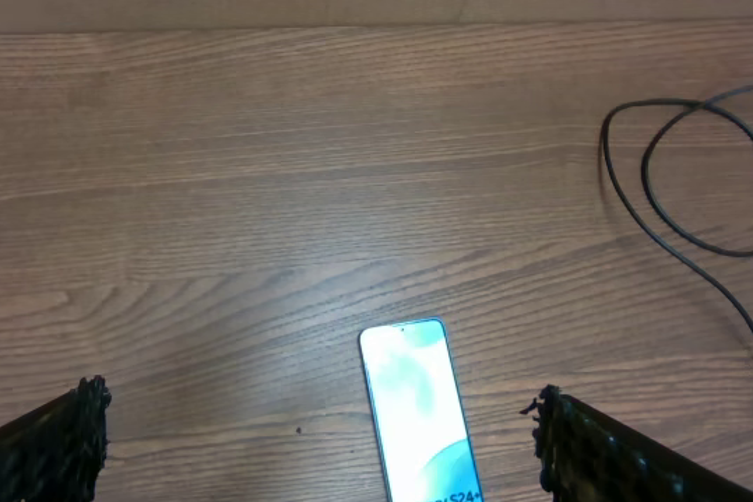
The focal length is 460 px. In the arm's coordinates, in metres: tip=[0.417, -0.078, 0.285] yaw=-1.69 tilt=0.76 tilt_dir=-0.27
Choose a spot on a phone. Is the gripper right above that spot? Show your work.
Phone: at (429, 467)
Going straight down, the gripper lands at: (276, 395)
Error right in the image ≈ 0.124 m
Error up in the image ≈ -0.056 m
Image right, in the arm's axes = (cos(yaw), sin(yaw)) = (cos(-1.69), sin(-1.69)) = (-0.119, -0.993)
Image up, in the arm's axes = (-sin(yaw), cos(yaw)) = (0.993, -0.119)
Move = error right × image right + error up × image up = 0.124 × (-0.119, -0.993) + (-0.056) × (0.993, -0.119) = (-0.070, -0.116) m
New position = tip + move = (0.417, -0.078) + (-0.070, -0.116) = (0.347, -0.194) m
Length of the move = √((-0.070)² + (-0.116)²) = 0.135 m
Lined up (within 0.02 m)? 0.135 ≥ 0.02, so no
